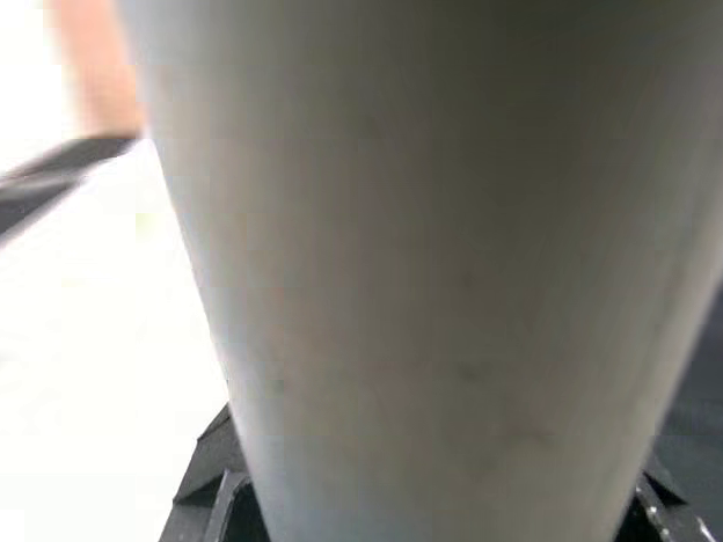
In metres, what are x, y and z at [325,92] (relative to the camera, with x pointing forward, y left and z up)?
(0.037, 0.003, 0.014)

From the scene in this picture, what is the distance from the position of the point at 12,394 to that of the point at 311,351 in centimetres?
30.9

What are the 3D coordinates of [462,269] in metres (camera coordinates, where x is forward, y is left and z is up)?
(0.041, -0.009, 0.000)

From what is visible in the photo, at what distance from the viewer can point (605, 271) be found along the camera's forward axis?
0.04 metres

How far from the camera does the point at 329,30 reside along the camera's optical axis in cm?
3.5

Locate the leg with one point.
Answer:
(451, 269)

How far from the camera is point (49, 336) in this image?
12.45 inches

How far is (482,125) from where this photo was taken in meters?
0.04

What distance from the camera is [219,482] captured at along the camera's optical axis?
2.53 inches

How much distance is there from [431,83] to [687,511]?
0.06 metres

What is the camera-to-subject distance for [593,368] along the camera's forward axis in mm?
47

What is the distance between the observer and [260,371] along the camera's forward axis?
54mm

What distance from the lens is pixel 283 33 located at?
0.117 ft

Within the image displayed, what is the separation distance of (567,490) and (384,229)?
40 mm
